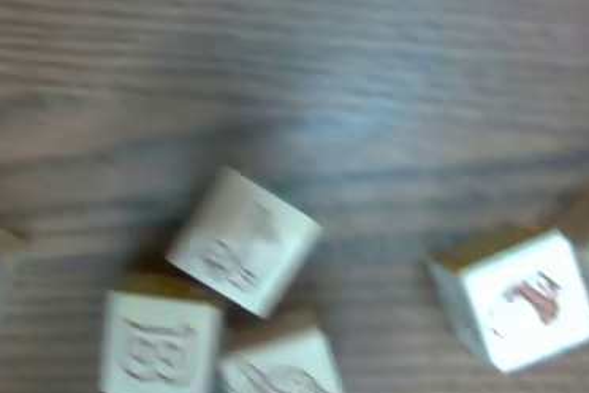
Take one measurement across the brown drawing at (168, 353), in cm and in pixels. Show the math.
Actual size ≈ 1.8 cm
Edges: (126, 350), (192, 355)
Apparent size = √((192 − 126)² + (355 − 350)²) = 66 px
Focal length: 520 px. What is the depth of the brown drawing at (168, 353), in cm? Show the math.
Distance from the camera = focal length × actual size ÷ apparent size = 520 × 1.8 ÷ 66 = 14.2 cm
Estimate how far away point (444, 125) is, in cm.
16.1
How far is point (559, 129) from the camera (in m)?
0.161
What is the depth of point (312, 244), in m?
0.168
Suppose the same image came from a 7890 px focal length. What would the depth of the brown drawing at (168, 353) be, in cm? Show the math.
Distance from the camera = focal length × actual size ÷ apparent size = 7890 × 1.8 ÷ 66 = 215.2 cm
